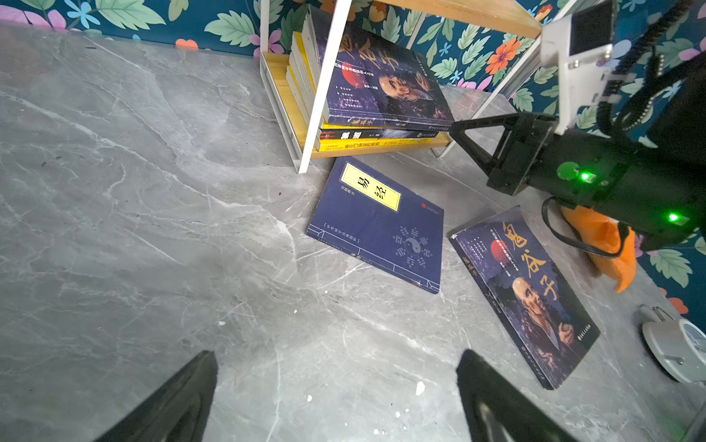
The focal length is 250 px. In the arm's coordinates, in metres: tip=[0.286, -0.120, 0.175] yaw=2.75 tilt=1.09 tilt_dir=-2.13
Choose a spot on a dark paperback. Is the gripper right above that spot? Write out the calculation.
Dark paperback: pixel (538, 307)
Going straight down, the gripper lands at: (280, 389)
Error right in the picture ≈ 0.353 m
Error up in the picture ≈ 0.095 m
Picture right, in the arm's axes = (cos(yaw), sin(yaw)) = (cos(2.75), sin(2.75)) = (-0.924, 0.382)
Picture up, in the arm's axes = (-sin(yaw), cos(yaw)) = (-0.382, -0.924)
Move = error right · picture right + error up · picture up = 0.353 · (-0.924, 0.382) + 0.095 · (-0.382, -0.924) = (-0.362, 0.047) m
Target = tip + move = (0.286, -0.120) + (-0.362, 0.047) = (-0.076, -0.073) m
Distance to move = √((-0.362)² + 0.047²) = 0.365 m
Lined up (within 0.02 m)? 0.365 ≥ 0.02, so no
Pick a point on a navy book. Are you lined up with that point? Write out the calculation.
Navy book: pixel (373, 220)
Going straight down, the gripper lands at: (280, 389)
Error right in the picture ≈ 0.101 m
Error up in the picture ≈ 0.185 m
Picture right, in the arm's axes = (cos(yaw), sin(yaw)) = (cos(2.75), sin(2.75)) = (-0.924, 0.382)
Picture up, in the arm's axes = (-sin(yaw), cos(yaw)) = (-0.382, -0.924)
Move = error right · picture right + error up · picture up = 0.101 · (-0.924, 0.382) + 0.185 · (-0.382, -0.924) = (-0.164, -0.132) m
Target = tip + move = (0.286, -0.120) + (-0.164, -0.132) = (0.122, -0.252) m
Distance to move = √((-0.164)² + (-0.132)²) = 0.211 m
Lined up (within 0.02 m)? 0.211 ≥ 0.02, so no
